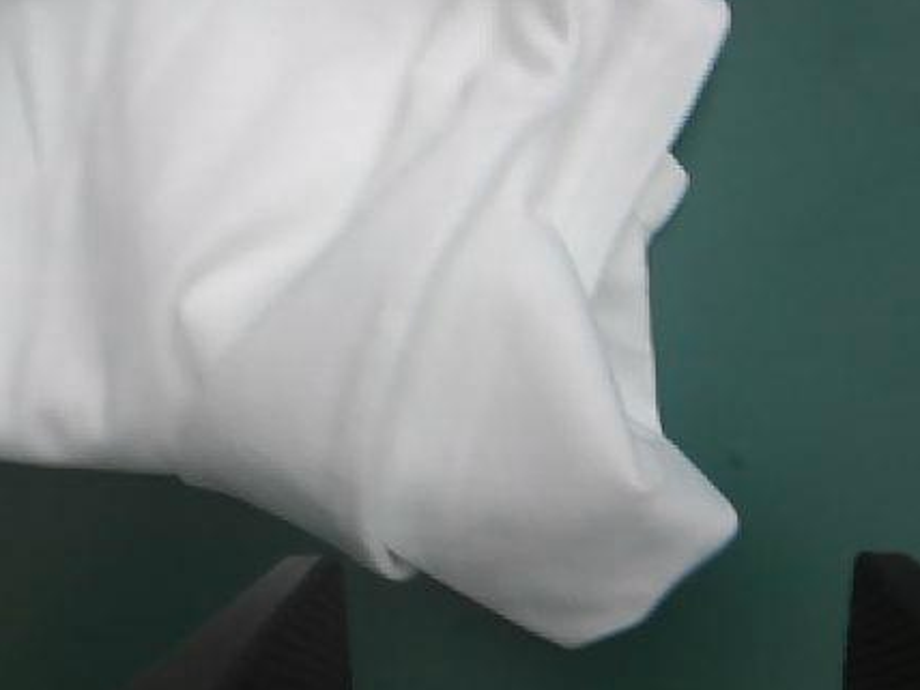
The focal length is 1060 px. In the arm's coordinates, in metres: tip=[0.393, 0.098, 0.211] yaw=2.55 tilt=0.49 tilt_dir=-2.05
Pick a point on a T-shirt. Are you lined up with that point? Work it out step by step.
T-shirt: pixel (280, 209)
Where the gripper would land: (611, 561)
Error right in the image ≈ -0.078 m
Error up in the image ≈ 0.078 m
Image right, in the arm's axes = (cos(yaw), sin(yaw)) = (cos(2.55), sin(2.55)) = (-0.830, 0.558)
Image up, in the arm's axes = (-sin(yaw), cos(yaw)) = (-0.558, -0.830)
Move = error right × image right + error up × image up = -0.078 × (-0.830, 0.558) + 0.078 × (-0.558, -0.830) = (0.021, -0.108) m
New position = tip + move = (0.393, 0.098) + (0.021, -0.108) = (0.414, -0.010) m
Distance to move = √(0.021² + (-0.108)²) = 0.110 m
Lined up (within 0.02 m)? 0.110 ≥ 0.02, so no
